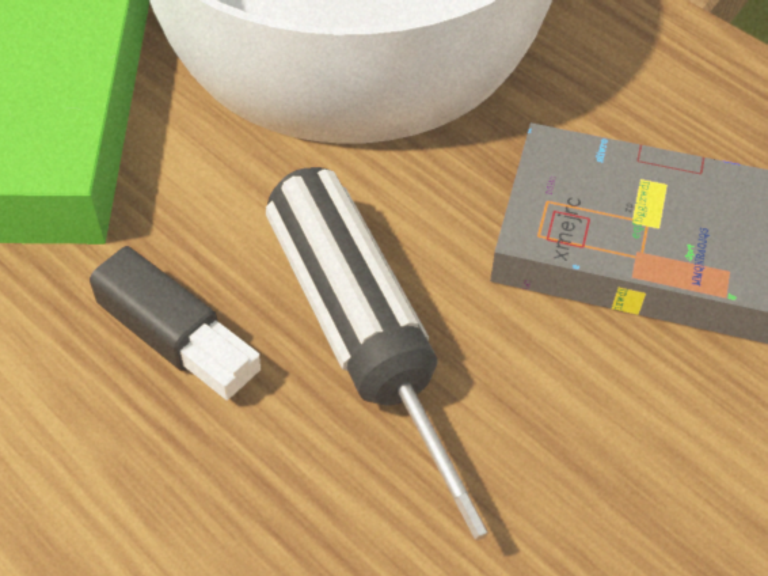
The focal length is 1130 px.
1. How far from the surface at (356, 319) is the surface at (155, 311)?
4.9 centimeters
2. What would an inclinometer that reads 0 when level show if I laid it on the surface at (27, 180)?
0°
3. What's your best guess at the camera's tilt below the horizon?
54°
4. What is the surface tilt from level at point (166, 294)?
0°
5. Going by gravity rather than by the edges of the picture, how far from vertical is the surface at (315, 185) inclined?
82°
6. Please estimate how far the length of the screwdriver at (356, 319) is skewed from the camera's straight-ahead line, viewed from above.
25°
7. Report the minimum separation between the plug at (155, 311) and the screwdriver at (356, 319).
1.6 centimeters
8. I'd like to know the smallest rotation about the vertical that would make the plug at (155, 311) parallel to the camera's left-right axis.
40°
